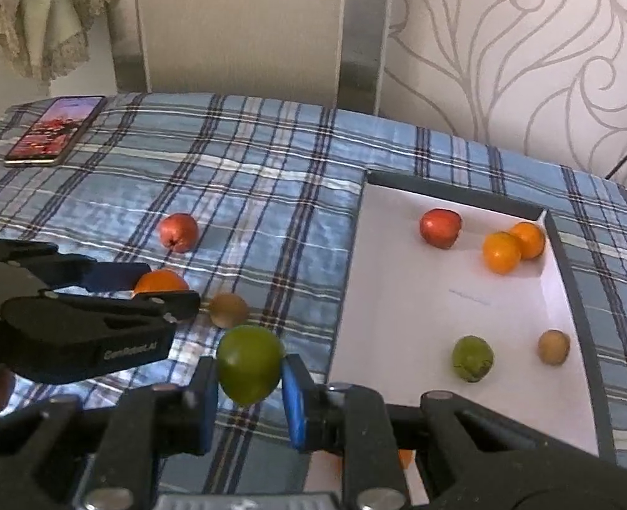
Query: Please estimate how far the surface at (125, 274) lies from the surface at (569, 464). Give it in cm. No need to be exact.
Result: 27 cm
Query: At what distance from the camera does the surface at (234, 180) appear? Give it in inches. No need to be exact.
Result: 17 in
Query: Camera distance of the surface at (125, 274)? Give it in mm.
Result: 279 mm
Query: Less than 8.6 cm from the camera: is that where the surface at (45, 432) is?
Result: Yes
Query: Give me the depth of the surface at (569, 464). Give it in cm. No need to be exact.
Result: 6 cm
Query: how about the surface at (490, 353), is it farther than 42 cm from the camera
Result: No
